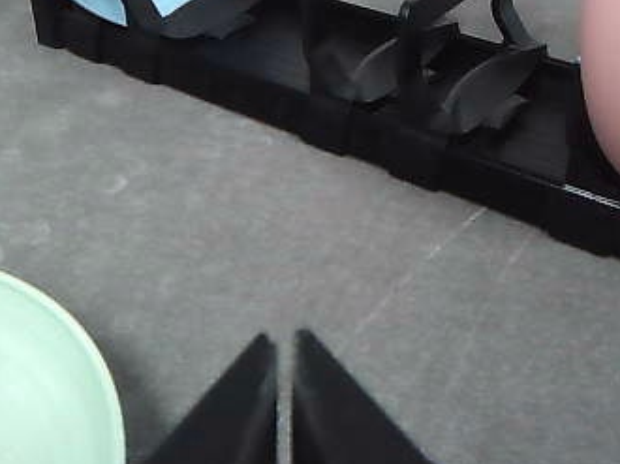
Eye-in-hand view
distance camera to the rack at (416, 94) - 36.2 cm.
farther item, the spot at pixel (433, 363) vs the spot at pixel (339, 76) - The spot at pixel (339, 76).
camera range to the spot at pixel (579, 301) - 31.6 cm.
deeper of the spot at pixel (209, 425) and the spot at pixel (220, 17) - The spot at pixel (220, 17).
